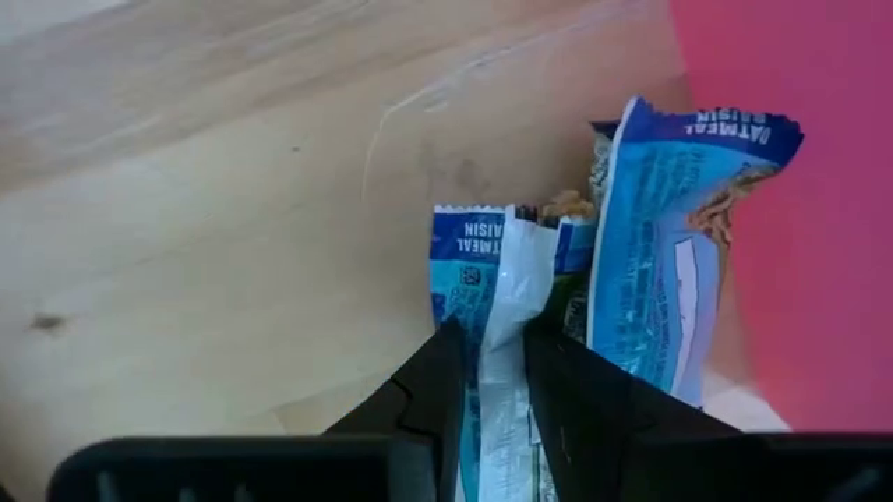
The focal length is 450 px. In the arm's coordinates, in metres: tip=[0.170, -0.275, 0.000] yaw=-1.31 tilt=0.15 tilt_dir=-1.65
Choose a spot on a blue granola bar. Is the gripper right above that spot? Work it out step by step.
Blue granola bar: pixel (491, 272)
Spot straight below the gripper: (492, 334)
Offset right in the picture: about -0.003 m
Offset up in the picture: about 0.020 m
Picture right, in the arm's axes = (cos(yaw), sin(yaw)) = (cos(-1.31), sin(-1.31)) = (0.258, -0.966)
Picture up, in the arm's axes = (-sin(yaw), cos(yaw)) = (0.966, 0.258)
Move = offset right * picture right + offset up * picture up = -0.003 * (0.258, -0.966) + 0.020 * (0.966, 0.258) = (0.019, 0.008) m
New position = tip + move = (0.170, -0.275) + (0.019, 0.008) = (0.189, -0.267) m
Length of the move = sqrt(0.019^2 + 0.008^2) = 0.021 m
Lined up (within 0.02 m)? 0.021 >= 0.02, so no
